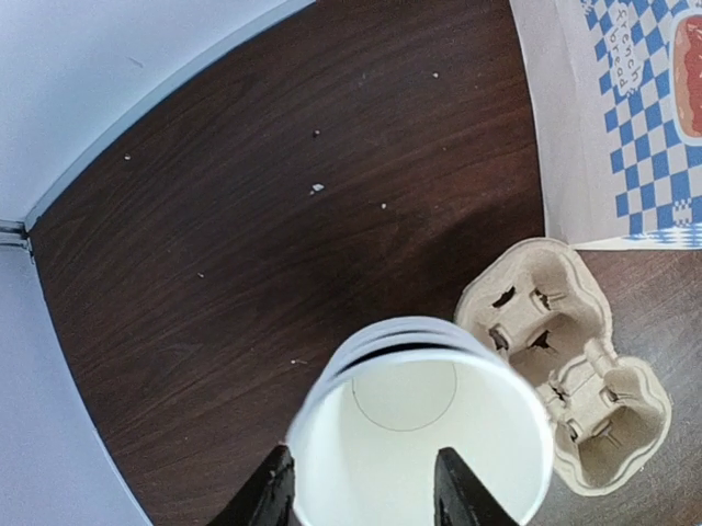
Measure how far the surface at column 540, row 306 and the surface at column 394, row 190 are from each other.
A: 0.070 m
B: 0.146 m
B
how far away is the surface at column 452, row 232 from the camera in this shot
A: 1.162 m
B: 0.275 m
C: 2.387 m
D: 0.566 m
B
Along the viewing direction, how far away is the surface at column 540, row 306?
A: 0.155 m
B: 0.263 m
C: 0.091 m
B
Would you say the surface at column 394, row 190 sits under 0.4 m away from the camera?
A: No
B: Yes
B
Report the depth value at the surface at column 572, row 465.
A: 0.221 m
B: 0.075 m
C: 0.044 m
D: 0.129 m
A
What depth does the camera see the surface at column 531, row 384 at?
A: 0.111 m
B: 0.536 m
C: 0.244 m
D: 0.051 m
C
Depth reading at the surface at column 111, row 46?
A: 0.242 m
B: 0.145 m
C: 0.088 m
A
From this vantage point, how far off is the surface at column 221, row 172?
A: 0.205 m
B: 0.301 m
B
